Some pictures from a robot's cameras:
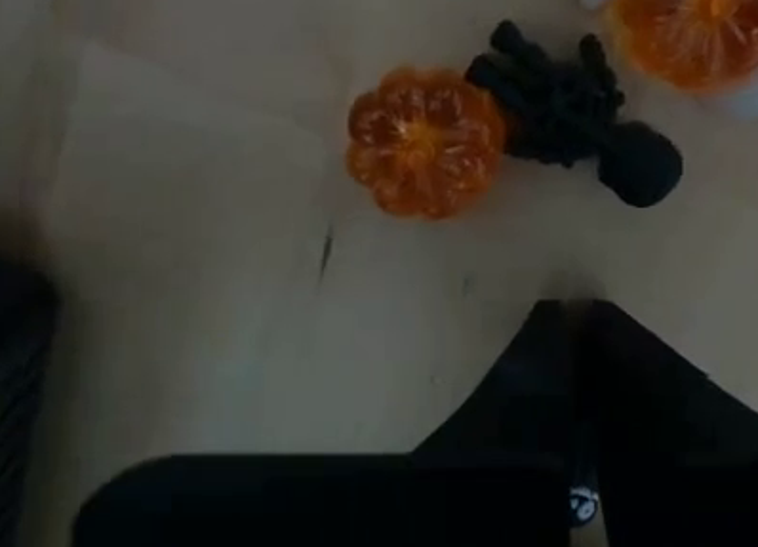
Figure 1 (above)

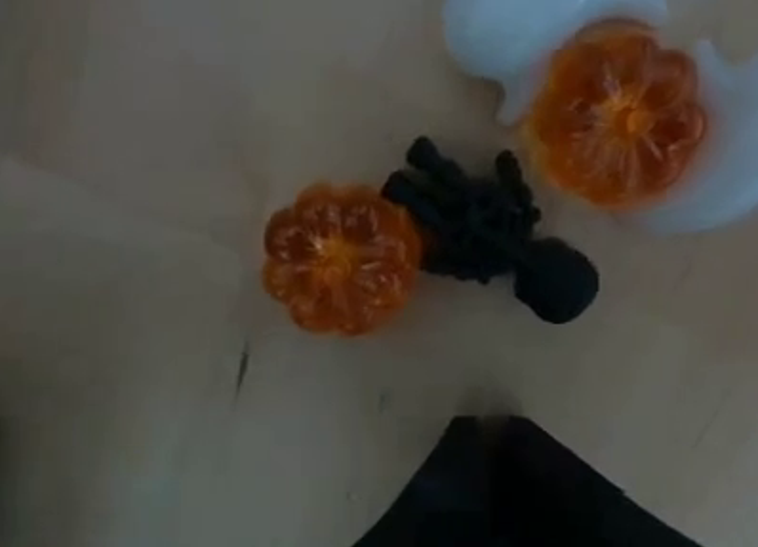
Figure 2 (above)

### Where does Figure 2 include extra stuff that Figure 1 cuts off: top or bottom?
top

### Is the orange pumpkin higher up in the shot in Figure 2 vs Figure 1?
no

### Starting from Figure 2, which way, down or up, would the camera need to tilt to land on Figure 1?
down

